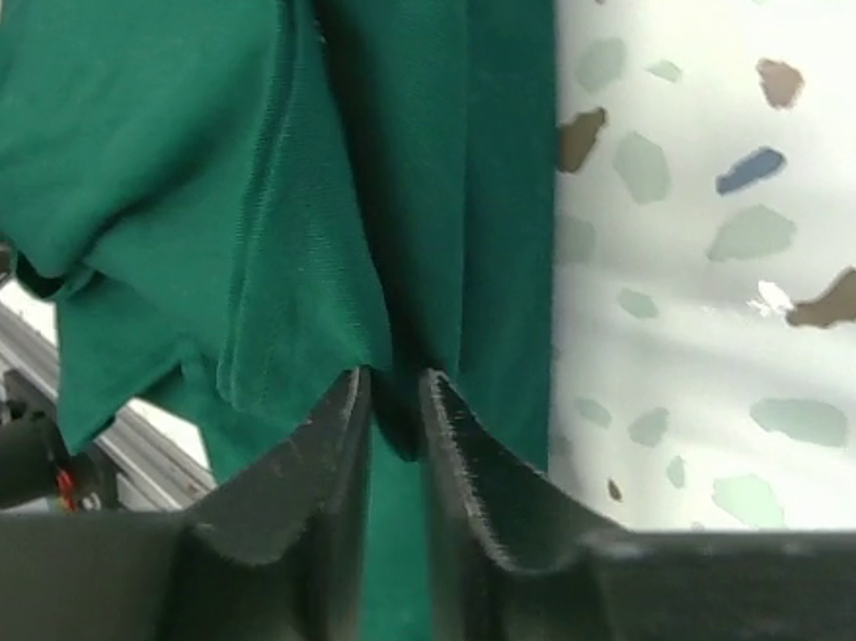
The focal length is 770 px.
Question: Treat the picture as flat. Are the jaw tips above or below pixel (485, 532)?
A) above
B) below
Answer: A

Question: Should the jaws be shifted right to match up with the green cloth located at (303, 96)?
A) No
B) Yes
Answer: A

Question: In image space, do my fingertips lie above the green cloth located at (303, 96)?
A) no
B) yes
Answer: A

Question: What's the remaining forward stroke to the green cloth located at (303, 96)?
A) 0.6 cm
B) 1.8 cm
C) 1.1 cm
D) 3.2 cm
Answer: D

